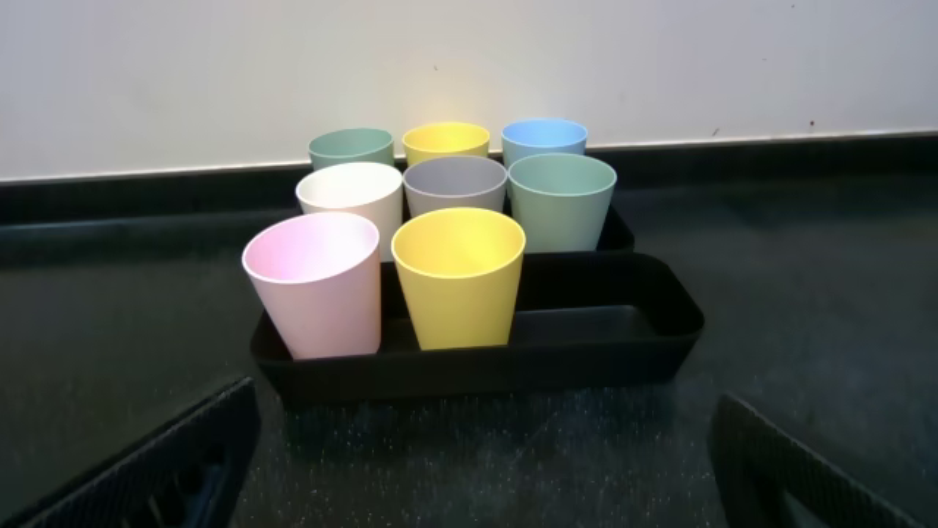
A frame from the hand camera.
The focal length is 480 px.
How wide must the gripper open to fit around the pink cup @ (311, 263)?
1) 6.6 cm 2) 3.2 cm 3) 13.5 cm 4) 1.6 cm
1
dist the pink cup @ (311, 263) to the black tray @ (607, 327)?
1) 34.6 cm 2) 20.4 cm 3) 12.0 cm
2
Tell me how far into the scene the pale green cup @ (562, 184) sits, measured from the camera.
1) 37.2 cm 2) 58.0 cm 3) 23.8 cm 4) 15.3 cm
1
